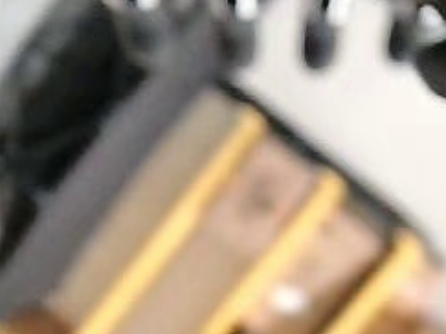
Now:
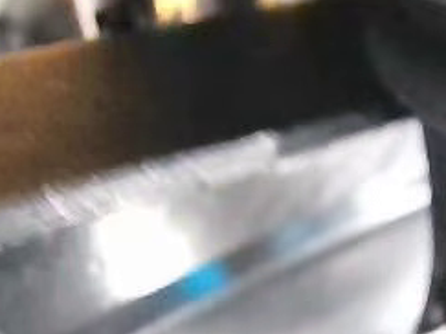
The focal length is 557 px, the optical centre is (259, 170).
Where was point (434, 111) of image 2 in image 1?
on the gripper
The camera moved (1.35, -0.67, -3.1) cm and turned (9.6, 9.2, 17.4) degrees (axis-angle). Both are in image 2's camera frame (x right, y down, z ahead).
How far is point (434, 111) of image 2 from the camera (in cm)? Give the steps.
Match in image 1: it moves with the camera, so can't triangulate
Estimated depth ≈ 6.3 cm
